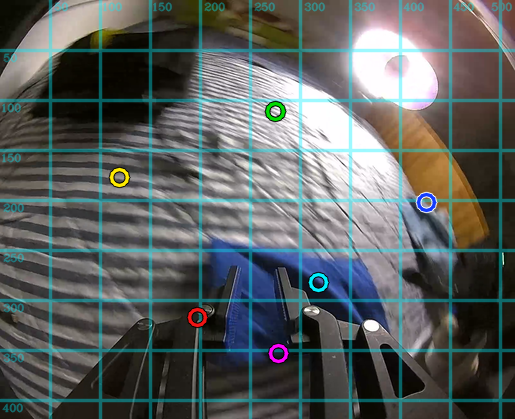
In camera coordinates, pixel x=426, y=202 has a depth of 62.1 centimeters.
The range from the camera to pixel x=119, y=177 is 17.5 centimeters.
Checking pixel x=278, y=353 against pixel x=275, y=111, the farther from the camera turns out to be pixel x=275, y=111.
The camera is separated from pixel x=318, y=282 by 20.5 centimeters.
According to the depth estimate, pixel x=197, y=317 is 7.1 centimeters from the camera.
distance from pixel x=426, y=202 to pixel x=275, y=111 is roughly 74.1 centimeters
